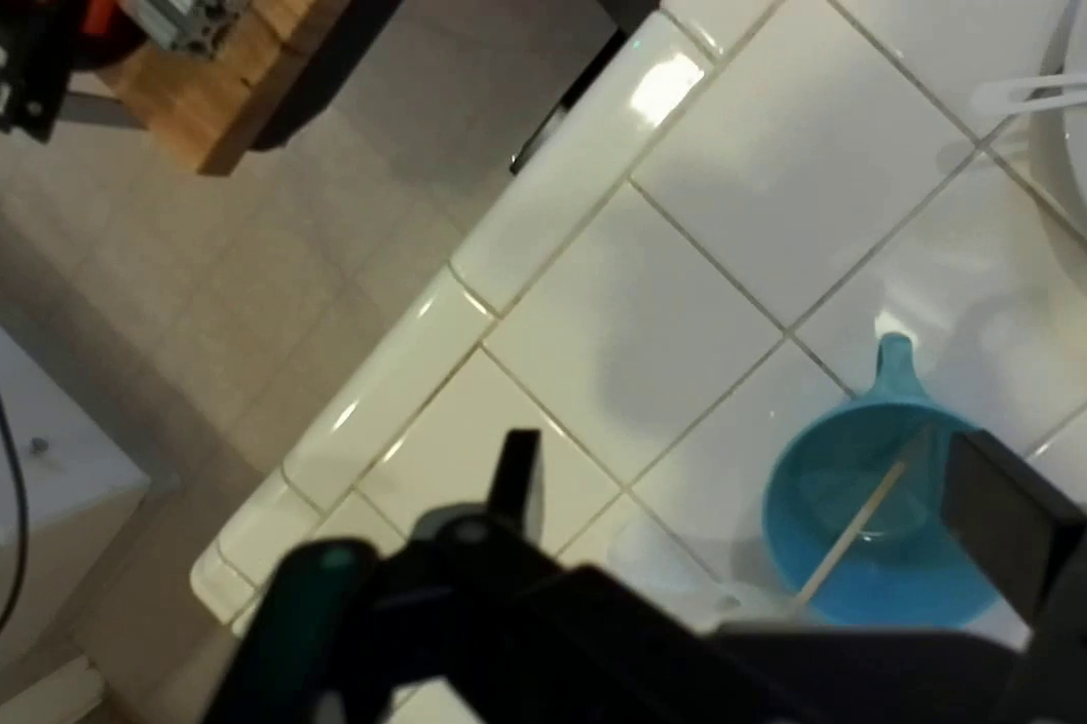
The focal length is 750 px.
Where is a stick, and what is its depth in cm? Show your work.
Location: (852, 536)
Edges: (793, 612), (903, 462)
Size in pixels = √((903 - 793)² + (612 - 462)²) = 186 px
Physical size ≈ 8.2 cm
Depth = focal length × physical size / size in pixels = 750 × 8.2 / 186 = 33.1 cm
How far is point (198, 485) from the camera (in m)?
1.578
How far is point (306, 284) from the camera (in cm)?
143.6
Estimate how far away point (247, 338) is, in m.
1.485
